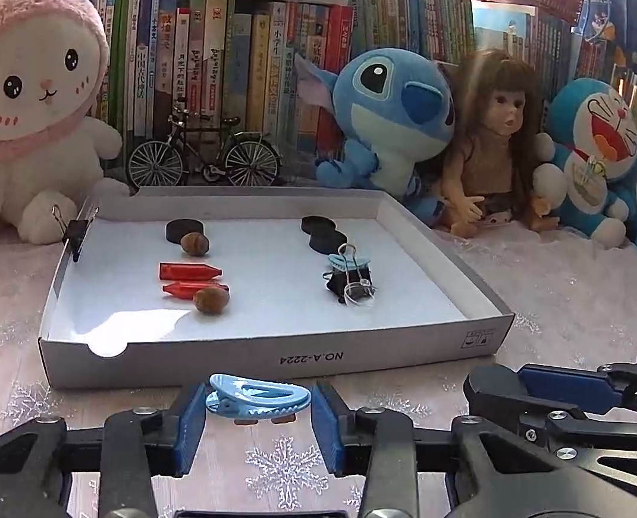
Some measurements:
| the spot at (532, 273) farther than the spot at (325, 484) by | 244 millimeters |
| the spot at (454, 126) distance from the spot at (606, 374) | 377 millimeters |
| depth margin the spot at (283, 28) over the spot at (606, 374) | 318 millimeters |
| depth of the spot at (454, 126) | 488 millimeters |
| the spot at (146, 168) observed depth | 462 millimeters |
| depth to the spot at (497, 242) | 482 millimeters |
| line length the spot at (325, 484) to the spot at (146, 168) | 393 millimeters |
